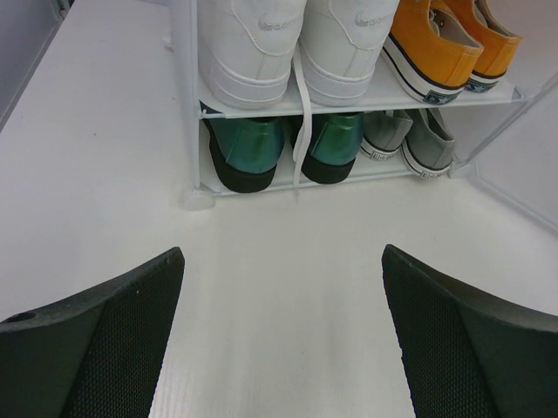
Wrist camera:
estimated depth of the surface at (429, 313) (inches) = 3.9
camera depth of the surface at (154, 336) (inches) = 4.6
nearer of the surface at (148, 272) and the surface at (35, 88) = surface at (148, 272)
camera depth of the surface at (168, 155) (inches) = 18.0
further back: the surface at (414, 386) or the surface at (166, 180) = surface at (166, 180)
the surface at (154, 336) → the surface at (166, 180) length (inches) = 13.8
